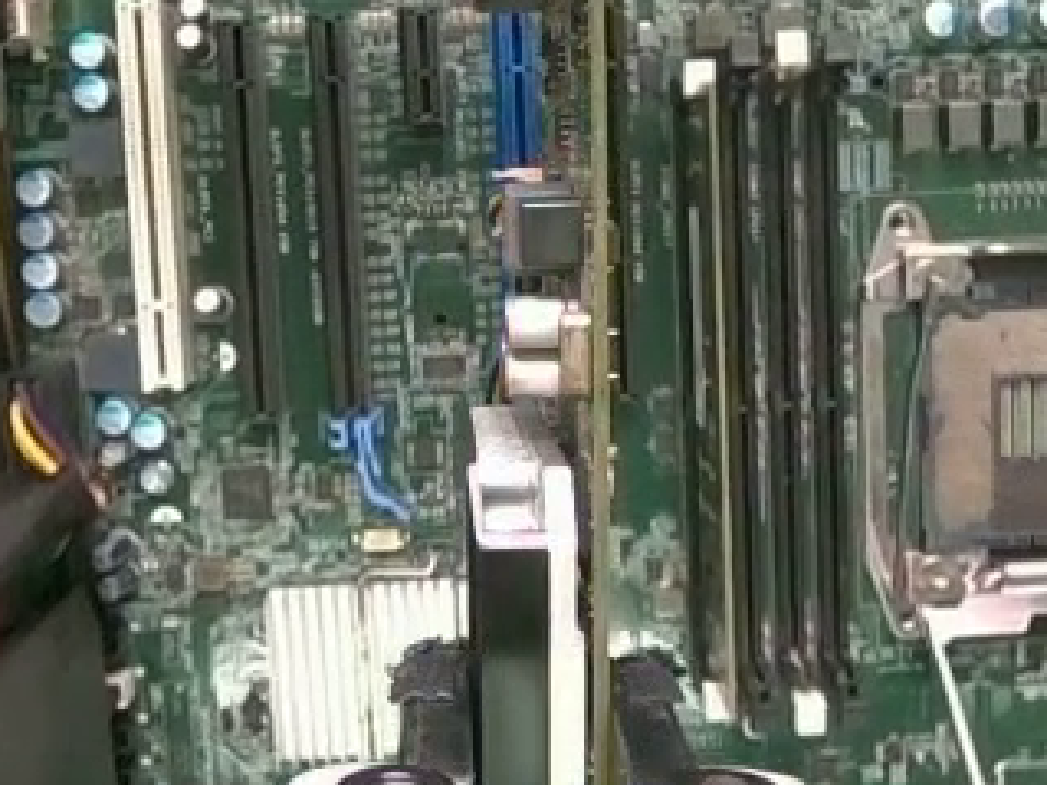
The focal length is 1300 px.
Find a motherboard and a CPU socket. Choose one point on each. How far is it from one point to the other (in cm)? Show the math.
Motherboard: at (999, 500), depth ≈ 30.0 cm
CPU socket: at (1022, 362), depth ≈ 29.8 cm
Gap in the image plane ≈ 3.3 cm
Depth gap = 30.0 − 29.8 = 0.2 cm
Straight-line distance = √(gap in the image plane² + depth gap²) = √(3.3² + 0.2²) = 3.3 cm
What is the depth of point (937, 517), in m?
0.300
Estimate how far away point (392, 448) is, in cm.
29.9
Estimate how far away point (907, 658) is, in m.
0.305
